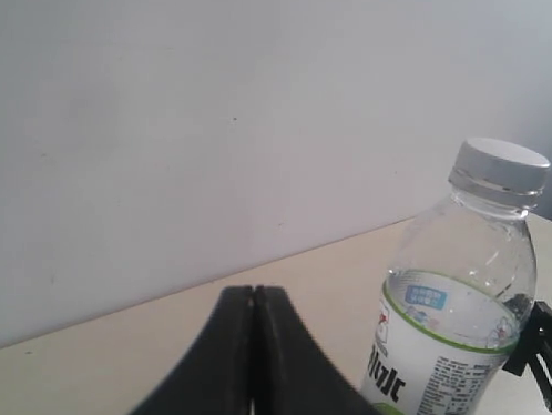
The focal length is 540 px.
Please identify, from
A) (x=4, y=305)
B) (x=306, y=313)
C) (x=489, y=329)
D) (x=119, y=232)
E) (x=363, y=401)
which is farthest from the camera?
(x=306, y=313)

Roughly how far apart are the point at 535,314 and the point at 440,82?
416 millimetres

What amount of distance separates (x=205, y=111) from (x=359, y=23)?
19.5 cm

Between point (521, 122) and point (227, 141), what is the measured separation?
672mm

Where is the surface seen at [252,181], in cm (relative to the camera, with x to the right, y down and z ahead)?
(-2.3, -2.5, 52.0)

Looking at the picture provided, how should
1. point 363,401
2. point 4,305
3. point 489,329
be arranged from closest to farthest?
point 363,401, point 489,329, point 4,305

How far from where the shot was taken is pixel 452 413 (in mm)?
289

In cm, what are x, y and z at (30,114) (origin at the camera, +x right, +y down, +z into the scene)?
(-15.6, -5.9, 34.0)

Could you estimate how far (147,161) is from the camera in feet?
1.385

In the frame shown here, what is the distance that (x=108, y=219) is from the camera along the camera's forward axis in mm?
419

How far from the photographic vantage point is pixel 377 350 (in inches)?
11.99

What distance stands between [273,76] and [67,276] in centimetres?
24.0

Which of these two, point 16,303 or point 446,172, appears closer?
point 16,303

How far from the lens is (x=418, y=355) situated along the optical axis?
0.278 metres

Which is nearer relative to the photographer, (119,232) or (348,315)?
(119,232)

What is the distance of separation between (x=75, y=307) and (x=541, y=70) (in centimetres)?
82.3

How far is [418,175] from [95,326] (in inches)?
19.39

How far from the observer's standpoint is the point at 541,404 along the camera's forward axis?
18.83 inches

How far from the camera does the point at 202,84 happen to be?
42.7 centimetres

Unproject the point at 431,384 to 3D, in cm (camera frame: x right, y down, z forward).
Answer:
(7.7, 8.7, 28.1)

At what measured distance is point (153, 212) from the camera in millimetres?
449

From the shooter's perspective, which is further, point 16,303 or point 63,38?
point 16,303

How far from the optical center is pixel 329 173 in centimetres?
60.8
